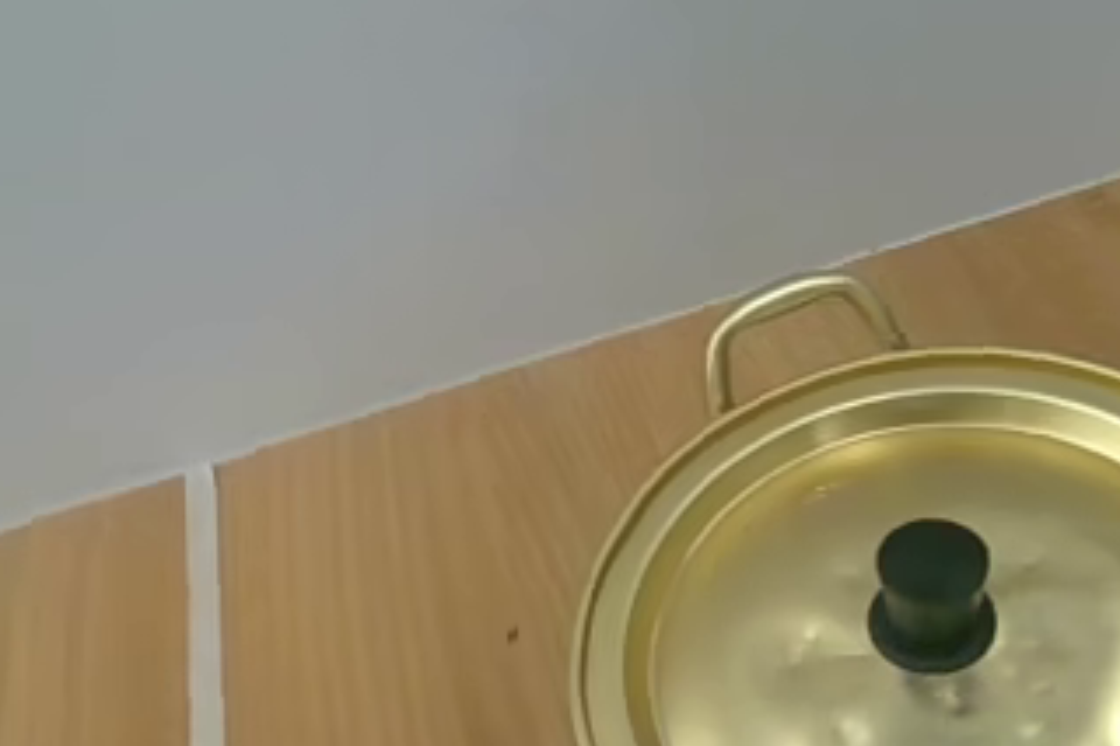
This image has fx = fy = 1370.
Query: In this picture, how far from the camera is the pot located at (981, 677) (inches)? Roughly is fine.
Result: around 12in
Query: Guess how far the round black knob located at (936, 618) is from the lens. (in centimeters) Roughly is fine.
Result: around 29cm
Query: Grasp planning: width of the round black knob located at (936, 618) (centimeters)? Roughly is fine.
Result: around 2cm
